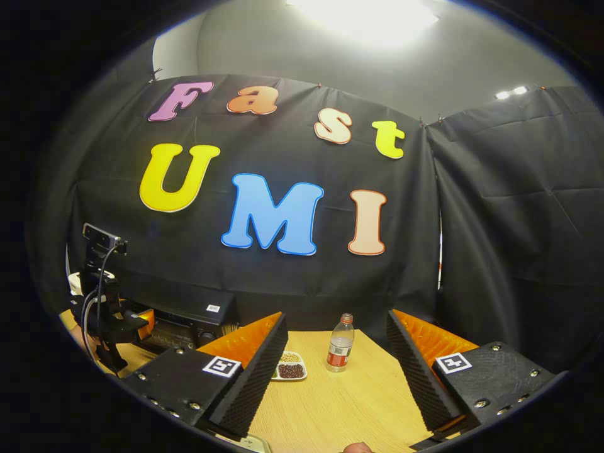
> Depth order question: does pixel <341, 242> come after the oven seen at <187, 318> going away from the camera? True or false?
true
